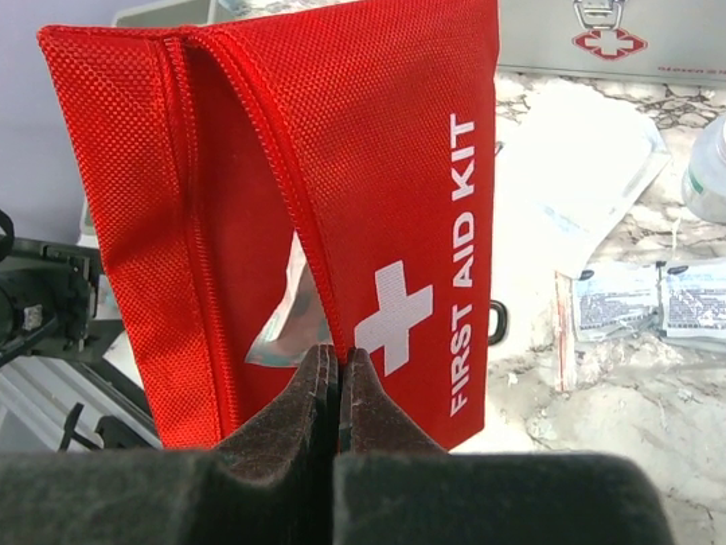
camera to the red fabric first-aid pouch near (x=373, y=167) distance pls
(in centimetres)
13.2
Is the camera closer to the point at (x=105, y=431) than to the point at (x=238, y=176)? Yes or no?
No
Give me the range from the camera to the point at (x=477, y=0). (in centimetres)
15.9
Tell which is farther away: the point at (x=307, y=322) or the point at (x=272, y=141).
point at (x=307, y=322)
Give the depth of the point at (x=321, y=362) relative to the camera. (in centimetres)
12.6
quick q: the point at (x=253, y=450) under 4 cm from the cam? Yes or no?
No
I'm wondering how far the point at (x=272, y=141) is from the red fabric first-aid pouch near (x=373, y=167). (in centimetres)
3.1
